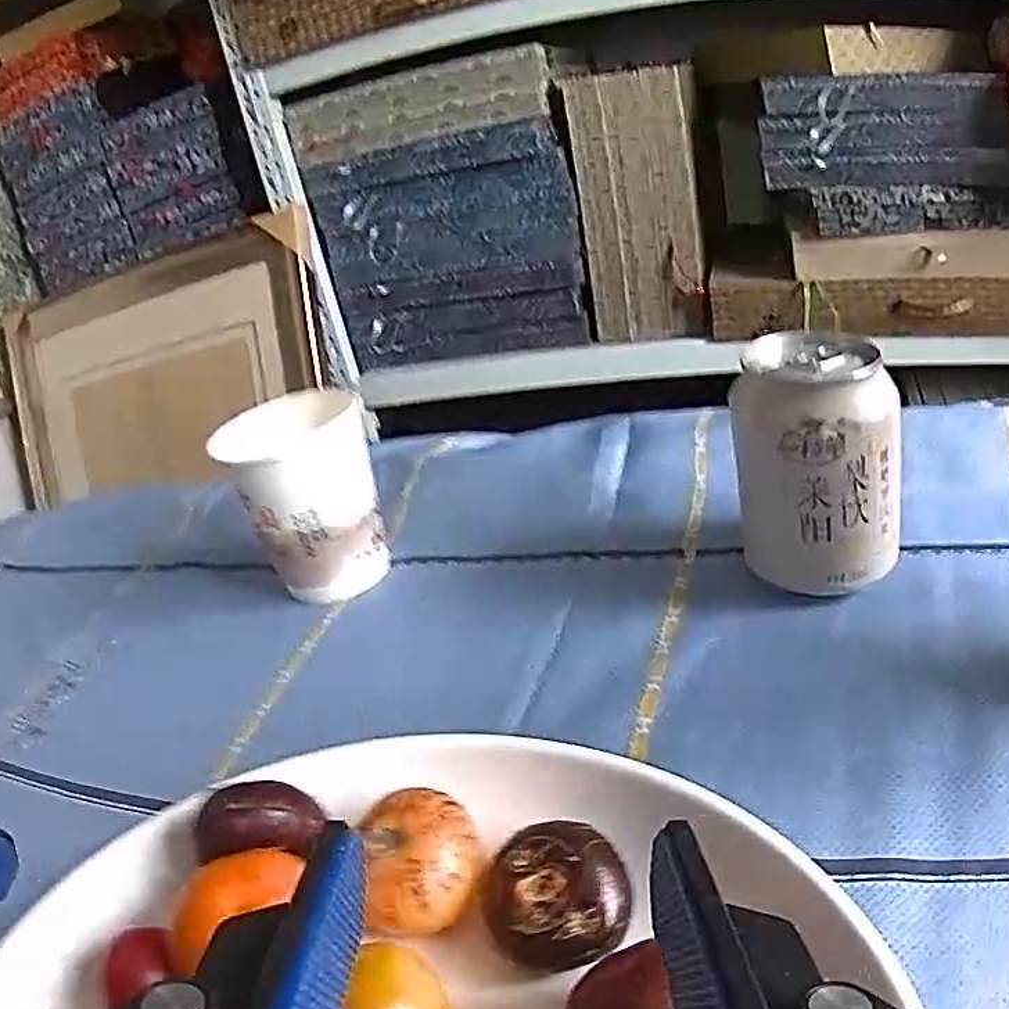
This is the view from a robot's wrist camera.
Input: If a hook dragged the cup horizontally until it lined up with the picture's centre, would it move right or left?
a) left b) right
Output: b
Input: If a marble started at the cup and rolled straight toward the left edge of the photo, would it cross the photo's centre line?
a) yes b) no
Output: b
